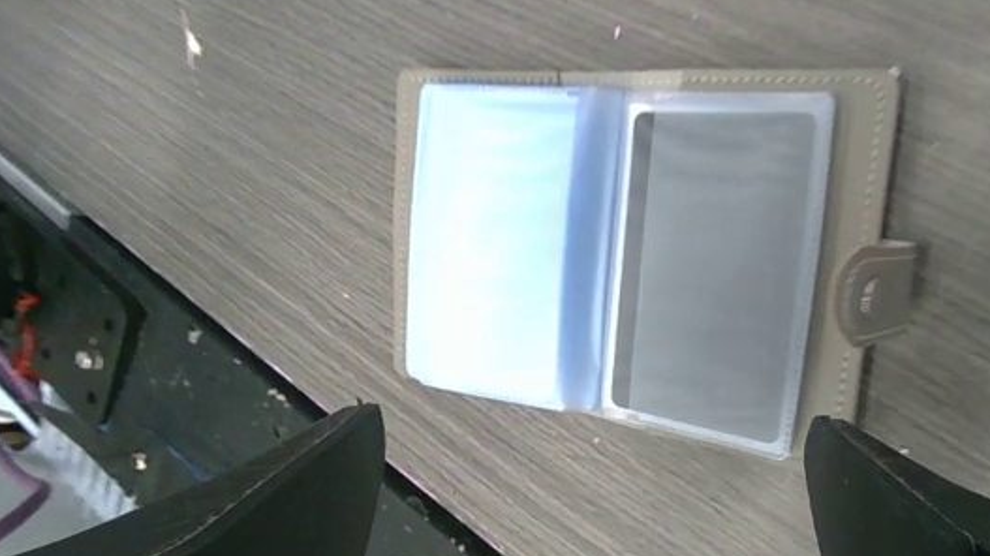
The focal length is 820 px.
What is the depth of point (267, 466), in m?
0.113
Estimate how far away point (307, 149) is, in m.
0.307
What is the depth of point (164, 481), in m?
0.367
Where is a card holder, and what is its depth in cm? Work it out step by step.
Location: (639, 213)
Endpoints: (654, 72), (654, 429)
Span in the image = 429 - 72 = 357 px
True span: about 10.2 cm
Depth = focal length * true span / span in the image = 820 * 10.2 / 357 = 23.4 cm
